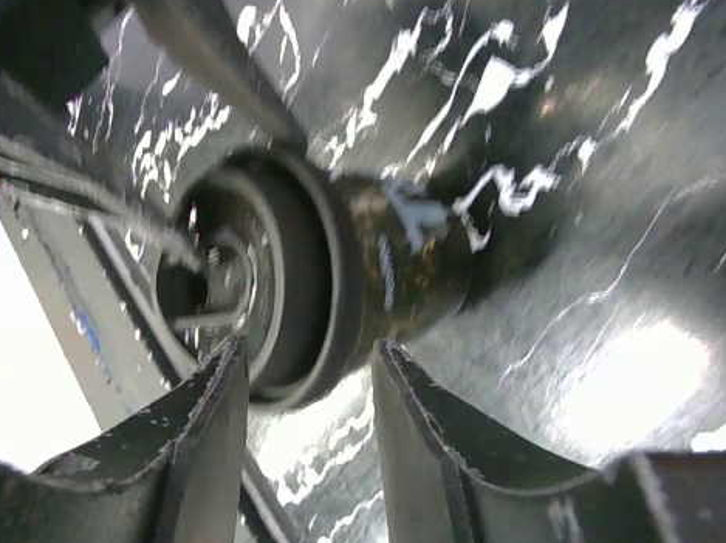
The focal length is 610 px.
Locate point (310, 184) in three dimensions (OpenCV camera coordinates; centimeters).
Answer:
(-1.5, -2.5, 17.5)

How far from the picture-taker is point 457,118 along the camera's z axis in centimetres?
25.3

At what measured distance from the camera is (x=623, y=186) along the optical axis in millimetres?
215

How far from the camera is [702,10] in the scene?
0.637 feet

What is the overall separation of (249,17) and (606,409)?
0.261 metres

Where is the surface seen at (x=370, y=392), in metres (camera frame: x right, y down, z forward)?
(0.003, 0.060, 0.301)

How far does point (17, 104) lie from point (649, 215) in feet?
0.647

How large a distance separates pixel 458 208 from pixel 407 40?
0.250 ft

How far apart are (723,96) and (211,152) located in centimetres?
26.4

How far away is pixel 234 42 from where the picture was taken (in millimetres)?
183

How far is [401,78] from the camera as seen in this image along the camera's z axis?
0.880ft

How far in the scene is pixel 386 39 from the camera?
0.888ft

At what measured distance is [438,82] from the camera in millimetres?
256

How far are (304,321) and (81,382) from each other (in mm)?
416

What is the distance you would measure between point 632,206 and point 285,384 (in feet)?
0.433

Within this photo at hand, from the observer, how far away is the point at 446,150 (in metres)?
0.258

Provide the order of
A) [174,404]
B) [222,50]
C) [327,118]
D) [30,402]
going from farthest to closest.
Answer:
[30,402]
[327,118]
[222,50]
[174,404]

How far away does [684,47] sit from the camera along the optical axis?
19.8cm

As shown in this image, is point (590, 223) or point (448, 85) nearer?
point (590, 223)

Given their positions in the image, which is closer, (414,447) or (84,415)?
(414,447)

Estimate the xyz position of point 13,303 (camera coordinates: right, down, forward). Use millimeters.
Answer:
(-364, 34, 602)

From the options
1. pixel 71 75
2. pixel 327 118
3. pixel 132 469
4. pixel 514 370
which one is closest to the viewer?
pixel 132 469

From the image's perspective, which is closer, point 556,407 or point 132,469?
point 132,469
